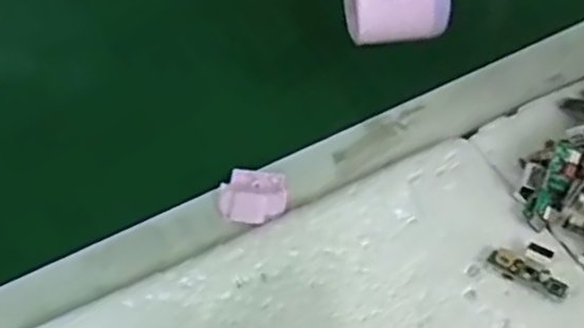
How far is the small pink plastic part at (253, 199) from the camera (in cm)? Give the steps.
Endpoints: (218, 197), (288, 197)
Actual size ~ 4.0 cm
Apparent size = 288 - 218 = 70 px
Focal length ~ 660 px
Distance from the camera = focal length * actual size / apparent size = 660 * 4.0 / 70 = 37.7 cm
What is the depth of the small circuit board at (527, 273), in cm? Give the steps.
Endpoints: (487, 255), (567, 289)
Actual size ~ 4.3 cm
Apparent size = sqrt((567 - 487)**2 + (289 - 255)**2) = 87 px
Distance from the camera = focal length * actual size / apparent size = 660 * 4.3 / 87 = 32.6 cm
